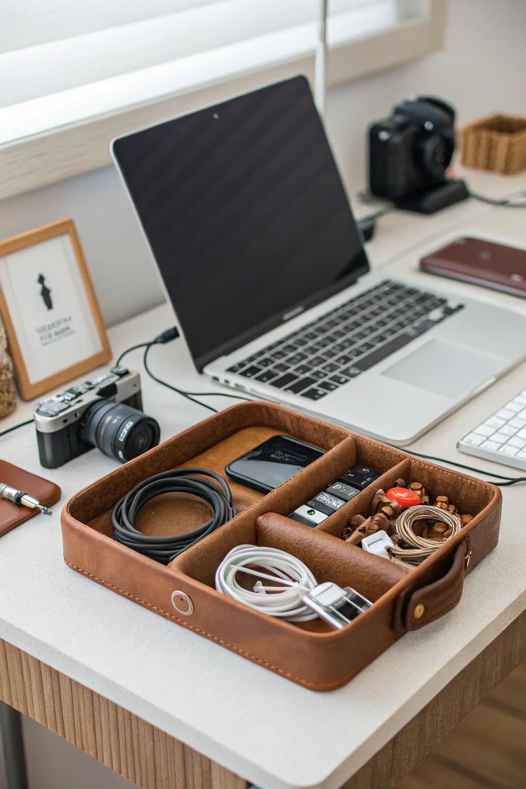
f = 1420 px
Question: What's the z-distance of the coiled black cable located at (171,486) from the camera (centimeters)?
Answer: The distance from the camera to the coiled black cable located at (171,486) is 117.0cm.

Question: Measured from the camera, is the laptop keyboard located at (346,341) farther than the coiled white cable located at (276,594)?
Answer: yes

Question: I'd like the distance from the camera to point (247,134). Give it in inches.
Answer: Point (247,134) is at a depth of 57.3in.

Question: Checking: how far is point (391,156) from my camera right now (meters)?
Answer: Relative to the camera, point (391,156) sits at a depth of 1.776m.

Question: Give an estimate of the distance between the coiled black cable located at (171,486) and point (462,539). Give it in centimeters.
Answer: The estimated distance from point (462,539) to the coiled black cable located at (171,486) is 25.0cm.

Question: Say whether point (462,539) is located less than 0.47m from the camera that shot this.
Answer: no

